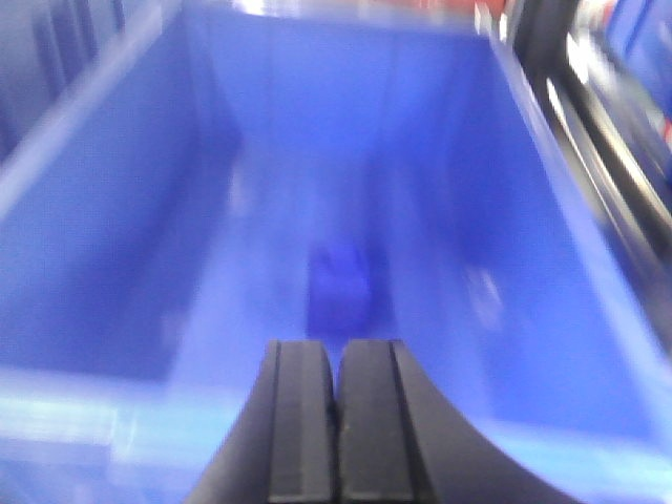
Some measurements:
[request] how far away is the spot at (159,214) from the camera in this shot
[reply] About 518 millimetres
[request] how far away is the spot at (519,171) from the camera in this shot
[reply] About 405 millimetres
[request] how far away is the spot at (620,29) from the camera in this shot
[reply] About 986 millimetres
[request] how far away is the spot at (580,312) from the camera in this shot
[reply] About 291 millimetres
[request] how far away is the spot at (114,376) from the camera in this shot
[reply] About 392 millimetres
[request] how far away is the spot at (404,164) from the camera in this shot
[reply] About 646 millimetres
